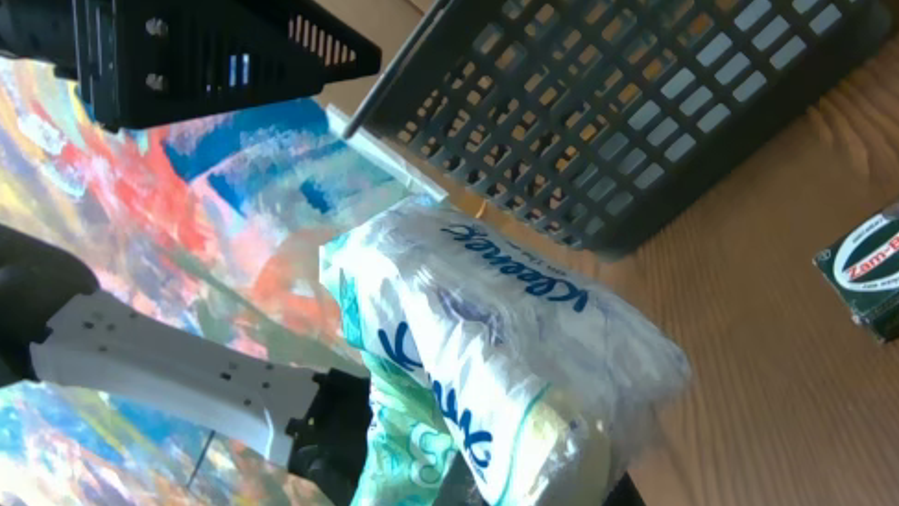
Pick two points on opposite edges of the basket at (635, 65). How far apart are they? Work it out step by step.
True span: about 35.8 cm
Edge pixels: (375, 96), (818, 96)
Span in pixels = 818 - 375 = 443 px
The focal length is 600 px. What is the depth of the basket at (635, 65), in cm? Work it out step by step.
Depth = focal length * true span / span in pixels = 600 * 35.8 / 443 = 48.5 cm
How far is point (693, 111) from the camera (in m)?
0.489
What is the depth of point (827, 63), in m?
0.467
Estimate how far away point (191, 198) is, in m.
1.040
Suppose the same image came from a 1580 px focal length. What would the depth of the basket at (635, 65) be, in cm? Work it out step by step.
Depth = focal length * true span / span in pixels = 1580 * 35.8 / 443 = 127.7 cm
